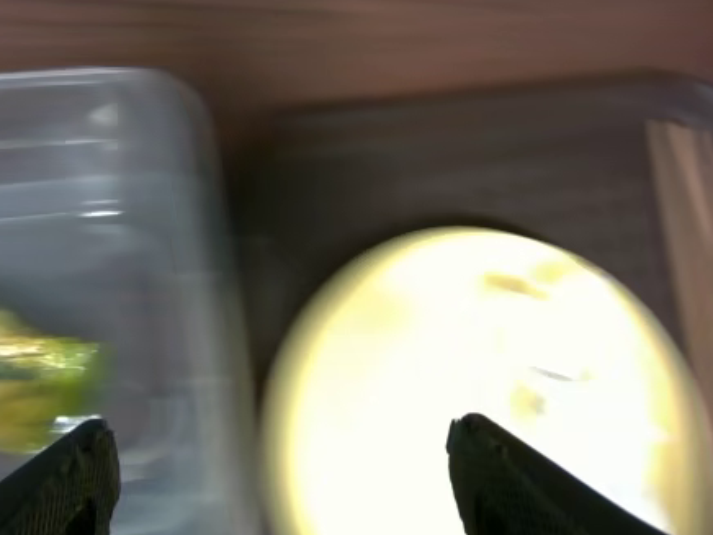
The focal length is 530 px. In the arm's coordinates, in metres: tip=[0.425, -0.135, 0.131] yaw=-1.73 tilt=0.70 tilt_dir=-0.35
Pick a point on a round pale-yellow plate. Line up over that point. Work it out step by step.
Round pale-yellow plate: at (468, 321)
Where the gripper would land: (227, 409)
Offset right in the picture ≈ 0.109 m
Offset up in the picture ≈ 0.039 m
Picture right, in the arm's axes = (cos(yaw), sin(yaw)) = (cos(-1.73), sin(-1.73)) = (-0.159, -0.987)
Picture up, in the arm's axes = (-sin(yaw), cos(yaw)) = (0.987, -0.159)
Move = offset right · picture right + offset up · picture up = 0.109 · (-0.159, -0.987) + 0.039 · (0.987, -0.159) = (0.021, -0.114) m
Target = tip + move = (0.425, -0.135) + (0.021, -0.114) = (0.446, -0.249) m
Length of the move = √(0.021² + (-0.114)²) = 0.116 m
Lined up already (within 0.02 m)? 0.116 ≥ 0.02, so no
